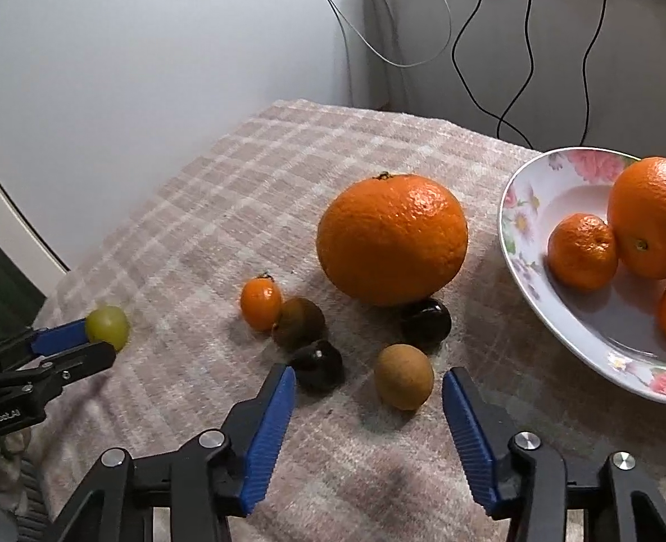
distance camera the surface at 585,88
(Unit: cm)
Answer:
Looks like 34.8 cm.
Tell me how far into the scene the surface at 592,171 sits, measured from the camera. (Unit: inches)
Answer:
About 6.9 in from the camera.
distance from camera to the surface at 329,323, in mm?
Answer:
I'd estimate 184 mm.
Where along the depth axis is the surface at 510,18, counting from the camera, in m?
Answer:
That's 0.348 m.
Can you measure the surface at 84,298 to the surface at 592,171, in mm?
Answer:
I get 419 mm.
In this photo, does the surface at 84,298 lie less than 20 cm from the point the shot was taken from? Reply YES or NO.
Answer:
NO
